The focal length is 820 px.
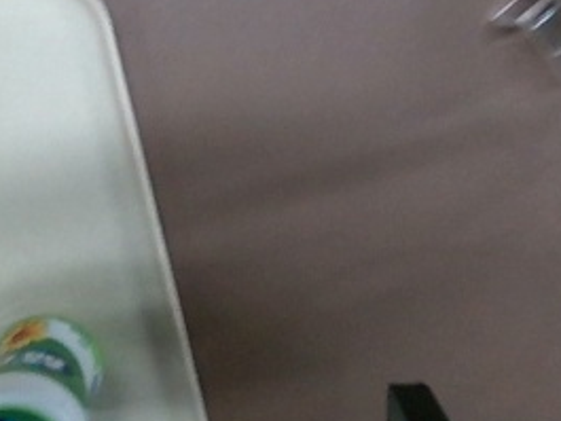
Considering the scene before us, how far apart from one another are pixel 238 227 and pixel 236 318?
44 mm

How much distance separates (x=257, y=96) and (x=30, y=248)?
0.406 ft

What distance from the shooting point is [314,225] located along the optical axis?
38.1 centimetres

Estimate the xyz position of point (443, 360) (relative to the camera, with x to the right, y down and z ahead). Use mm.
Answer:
(76, 70, 405)

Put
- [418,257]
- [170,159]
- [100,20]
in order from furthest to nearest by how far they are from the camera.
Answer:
[418,257], [170,159], [100,20]

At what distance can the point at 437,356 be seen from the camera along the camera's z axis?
40.4cm

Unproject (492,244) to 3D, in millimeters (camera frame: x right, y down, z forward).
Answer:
(97, 15, 393)

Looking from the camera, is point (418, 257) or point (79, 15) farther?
point (418, 257)

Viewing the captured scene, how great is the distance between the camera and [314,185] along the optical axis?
0.377 meters

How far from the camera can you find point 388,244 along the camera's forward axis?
0.387 m

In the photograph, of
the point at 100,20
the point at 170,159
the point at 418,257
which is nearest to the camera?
the point at 100,20

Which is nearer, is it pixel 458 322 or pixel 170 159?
pixel 170 159

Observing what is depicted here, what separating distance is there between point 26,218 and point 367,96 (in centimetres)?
16.3

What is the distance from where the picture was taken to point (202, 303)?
1.260ft

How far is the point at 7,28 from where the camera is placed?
0.341 m

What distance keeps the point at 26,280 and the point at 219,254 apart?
0.089 metres

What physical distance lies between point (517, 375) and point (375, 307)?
0.078 metres

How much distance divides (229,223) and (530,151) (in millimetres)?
142

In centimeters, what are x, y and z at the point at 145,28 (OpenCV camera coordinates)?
(-6.0, -8.0, 35.1)

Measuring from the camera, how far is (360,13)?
14.17 inches

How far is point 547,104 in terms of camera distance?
1.246ft

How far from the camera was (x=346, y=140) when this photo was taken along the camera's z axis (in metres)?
0.373

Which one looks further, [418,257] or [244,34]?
[418,257]
